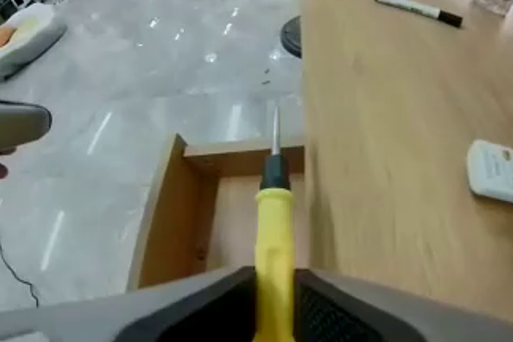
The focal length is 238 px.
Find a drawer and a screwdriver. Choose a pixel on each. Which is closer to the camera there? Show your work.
Drawer: at (193, 212), depth: about 27.9 cm
Screwdriver: at (271, 236), depth: about 11.0 cm
Compare the depths: 11.0 < 27.9
Closer to the camera: screwdriver
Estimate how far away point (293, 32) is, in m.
1.037
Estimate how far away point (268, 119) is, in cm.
80.7
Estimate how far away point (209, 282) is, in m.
0.092
